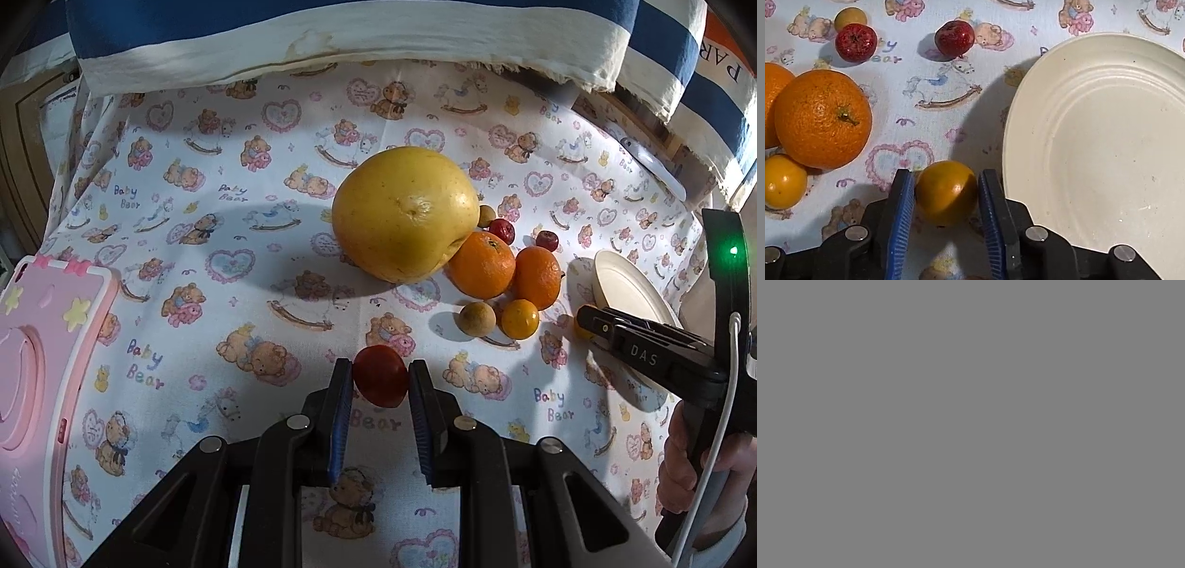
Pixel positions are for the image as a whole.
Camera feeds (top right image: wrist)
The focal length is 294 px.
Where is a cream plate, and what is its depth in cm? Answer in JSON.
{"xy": [1161, 258], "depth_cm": 10.9}
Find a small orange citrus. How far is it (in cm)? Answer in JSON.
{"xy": [946, 198], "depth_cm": 11.4}
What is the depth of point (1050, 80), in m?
0.160
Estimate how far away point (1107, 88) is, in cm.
16.9
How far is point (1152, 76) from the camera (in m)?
0.173
